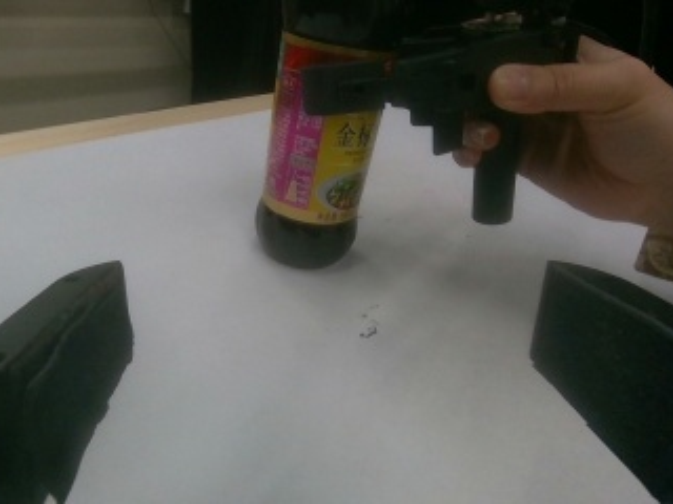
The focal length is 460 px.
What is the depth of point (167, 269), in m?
0.272
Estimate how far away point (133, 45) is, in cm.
161.2
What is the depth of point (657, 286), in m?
0.330
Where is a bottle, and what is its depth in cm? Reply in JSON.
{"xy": [337, 30], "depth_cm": 21.2}
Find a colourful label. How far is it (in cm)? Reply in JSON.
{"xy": [318, 143], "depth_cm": 24.0}
